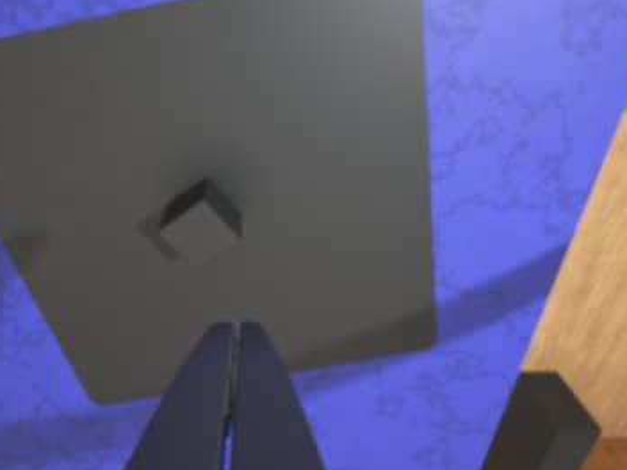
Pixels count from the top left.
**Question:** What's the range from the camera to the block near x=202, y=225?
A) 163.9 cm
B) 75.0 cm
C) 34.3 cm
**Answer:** C)

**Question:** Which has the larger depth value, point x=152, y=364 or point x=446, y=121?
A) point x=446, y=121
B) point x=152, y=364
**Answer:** B)

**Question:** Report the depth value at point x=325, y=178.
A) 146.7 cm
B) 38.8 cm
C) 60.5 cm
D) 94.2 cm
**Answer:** B)

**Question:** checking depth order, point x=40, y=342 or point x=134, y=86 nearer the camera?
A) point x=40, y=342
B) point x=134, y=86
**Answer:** B)

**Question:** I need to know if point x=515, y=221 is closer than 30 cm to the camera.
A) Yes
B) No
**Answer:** B)

